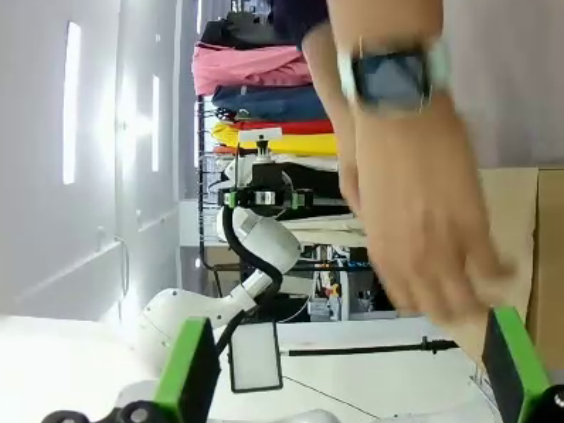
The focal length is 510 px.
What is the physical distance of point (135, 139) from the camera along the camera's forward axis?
4.808m

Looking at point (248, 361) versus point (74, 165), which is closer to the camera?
point (248, 361)

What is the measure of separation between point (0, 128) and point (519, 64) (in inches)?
103.27

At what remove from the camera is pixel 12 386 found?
187.8 centimetres

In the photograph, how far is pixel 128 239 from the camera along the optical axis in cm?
463.7

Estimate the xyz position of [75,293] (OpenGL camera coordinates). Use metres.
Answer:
(-1.467, -0.586, -3.427)

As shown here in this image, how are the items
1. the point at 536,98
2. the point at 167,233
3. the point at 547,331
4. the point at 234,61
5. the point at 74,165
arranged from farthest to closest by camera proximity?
1. the point at 167,233
2. the point at 74,165
3. the point at 234,61
4. the point at 536,98
5. the point at 547,331

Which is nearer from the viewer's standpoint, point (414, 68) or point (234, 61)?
point (414, 68)

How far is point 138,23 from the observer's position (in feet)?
15.411

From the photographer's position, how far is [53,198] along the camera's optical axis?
309.9 cm

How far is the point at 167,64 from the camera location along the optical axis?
585.6cm

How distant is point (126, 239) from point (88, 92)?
1475 millimetres

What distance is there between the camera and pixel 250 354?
122.8cm

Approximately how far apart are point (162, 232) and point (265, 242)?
5058 millimetres

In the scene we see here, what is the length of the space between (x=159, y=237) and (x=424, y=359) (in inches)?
190.07

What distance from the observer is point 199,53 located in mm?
2113

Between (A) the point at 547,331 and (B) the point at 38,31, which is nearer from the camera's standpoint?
(A) the point at 547,331

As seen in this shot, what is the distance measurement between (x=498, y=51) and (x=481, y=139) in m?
0.128

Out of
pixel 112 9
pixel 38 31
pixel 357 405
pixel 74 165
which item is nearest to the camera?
pixel 357 405

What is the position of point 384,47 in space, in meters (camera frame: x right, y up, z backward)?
(0.065, 0.106, -0.316)

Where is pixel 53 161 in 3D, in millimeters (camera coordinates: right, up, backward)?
(-1484, 301, -3088)

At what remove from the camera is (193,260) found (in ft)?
22.541

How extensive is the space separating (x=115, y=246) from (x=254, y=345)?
3.332 metres
